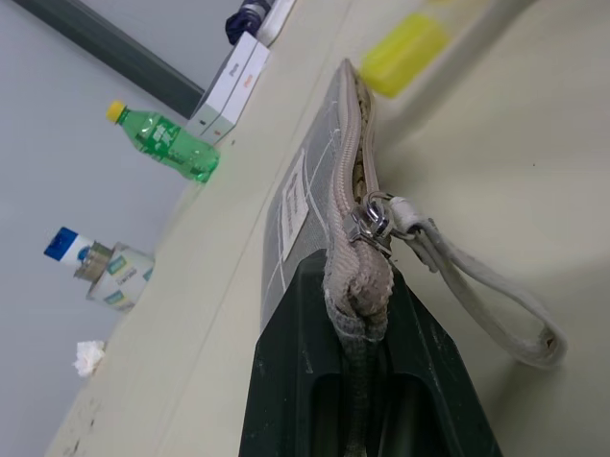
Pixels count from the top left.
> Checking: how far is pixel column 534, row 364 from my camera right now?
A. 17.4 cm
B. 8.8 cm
B. 8.8 cm
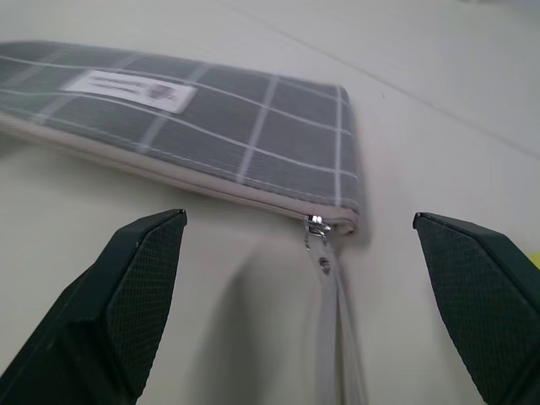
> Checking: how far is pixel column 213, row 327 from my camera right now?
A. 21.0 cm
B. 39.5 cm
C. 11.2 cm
C. 11.2 cm
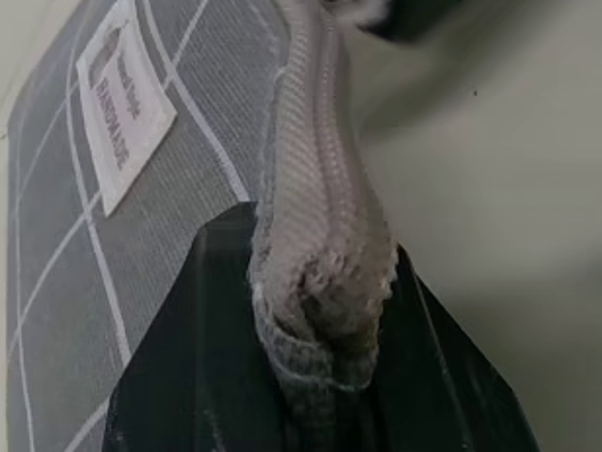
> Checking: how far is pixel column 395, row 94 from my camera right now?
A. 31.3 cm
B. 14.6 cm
B. 14.6 cm
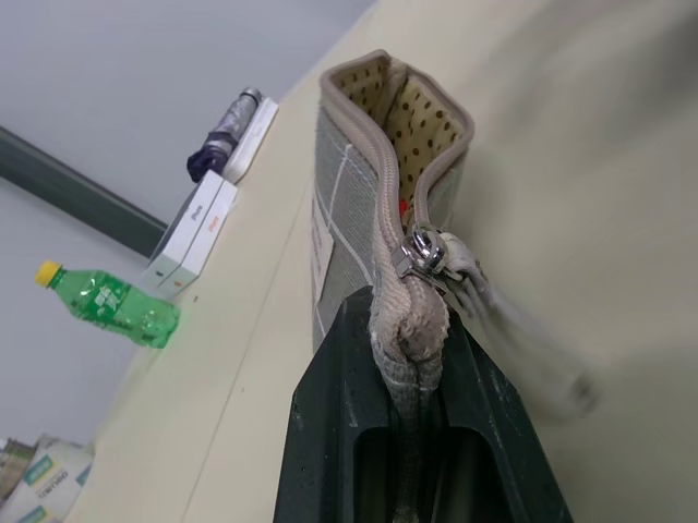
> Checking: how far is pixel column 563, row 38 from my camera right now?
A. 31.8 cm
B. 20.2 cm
B. 20.2 cm
